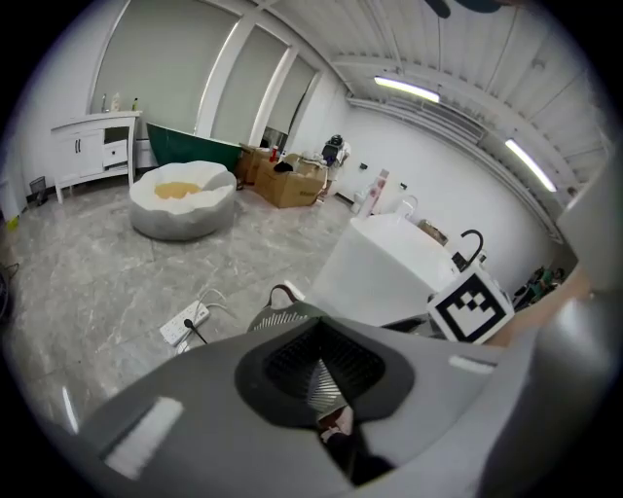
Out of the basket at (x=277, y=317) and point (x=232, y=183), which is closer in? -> The basket at (x=277, y=317) is closer.
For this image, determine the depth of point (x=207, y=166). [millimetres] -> Depth: 1069 millimetres.
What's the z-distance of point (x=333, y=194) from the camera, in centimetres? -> Depth: 369.2 centimetres.
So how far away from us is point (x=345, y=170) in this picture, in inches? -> It's roughly 141.5 inches from the lens.
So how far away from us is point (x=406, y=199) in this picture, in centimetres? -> Roughly 296.5 centimetres.
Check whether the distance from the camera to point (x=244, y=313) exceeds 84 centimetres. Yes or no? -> No.
